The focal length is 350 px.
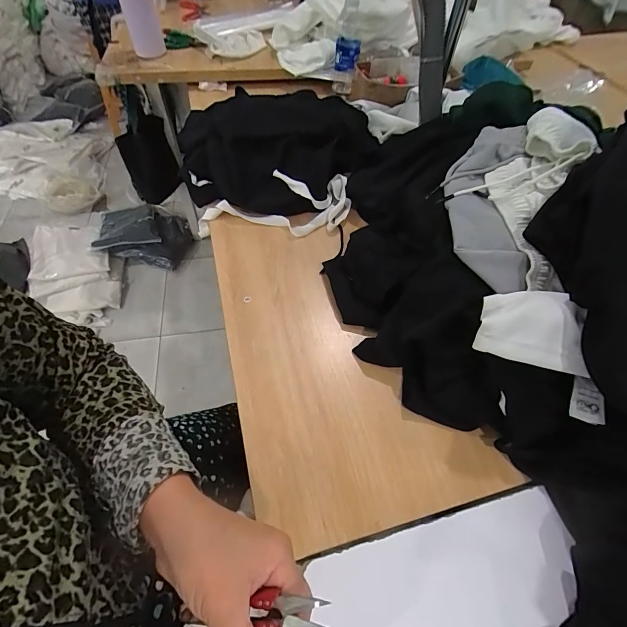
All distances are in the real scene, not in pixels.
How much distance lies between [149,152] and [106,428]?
111.7cm

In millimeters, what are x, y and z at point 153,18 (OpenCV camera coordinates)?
(-392, -721, 855)

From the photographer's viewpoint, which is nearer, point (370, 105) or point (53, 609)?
point (53, 609)

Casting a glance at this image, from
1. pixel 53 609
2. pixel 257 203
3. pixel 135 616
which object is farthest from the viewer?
pixel 257 203

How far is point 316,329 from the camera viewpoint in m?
0.520

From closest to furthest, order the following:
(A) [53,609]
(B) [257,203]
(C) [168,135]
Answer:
(A) [53,609] → (B) [257,203] → (C) [168,135]

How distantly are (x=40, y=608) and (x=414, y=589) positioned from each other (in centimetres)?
30.6

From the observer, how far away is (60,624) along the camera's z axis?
18.7 cm

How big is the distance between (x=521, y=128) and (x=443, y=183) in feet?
0.483

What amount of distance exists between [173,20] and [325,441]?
1.375 meters

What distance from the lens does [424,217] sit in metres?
0.539

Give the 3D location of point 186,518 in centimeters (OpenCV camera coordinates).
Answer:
(-8.4, 13.6, 23.3)

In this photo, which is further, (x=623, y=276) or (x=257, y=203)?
(x=257, y=203)

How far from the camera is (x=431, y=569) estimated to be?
346 millimetres

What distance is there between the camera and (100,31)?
4.034ft

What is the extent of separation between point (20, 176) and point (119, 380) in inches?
82.36

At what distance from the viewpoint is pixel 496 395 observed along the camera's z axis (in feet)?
1.375

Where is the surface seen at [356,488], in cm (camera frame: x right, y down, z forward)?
(4.9, 19.8, 39.6)

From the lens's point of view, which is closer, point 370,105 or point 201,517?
point 201,517

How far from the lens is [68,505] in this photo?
9.43 inches

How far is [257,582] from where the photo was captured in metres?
0.220

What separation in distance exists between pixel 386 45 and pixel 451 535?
1.151m

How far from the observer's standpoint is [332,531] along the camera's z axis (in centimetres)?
37.2
